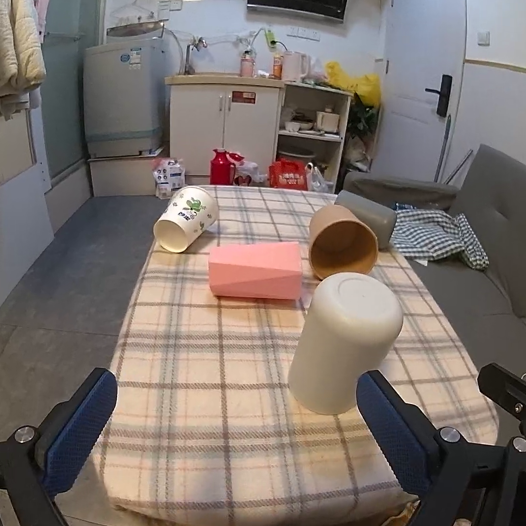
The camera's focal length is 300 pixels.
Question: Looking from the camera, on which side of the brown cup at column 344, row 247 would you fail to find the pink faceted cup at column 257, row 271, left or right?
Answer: right

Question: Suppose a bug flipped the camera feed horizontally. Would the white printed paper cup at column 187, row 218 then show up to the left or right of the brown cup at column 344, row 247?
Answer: right

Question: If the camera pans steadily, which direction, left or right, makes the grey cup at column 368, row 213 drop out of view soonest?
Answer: left

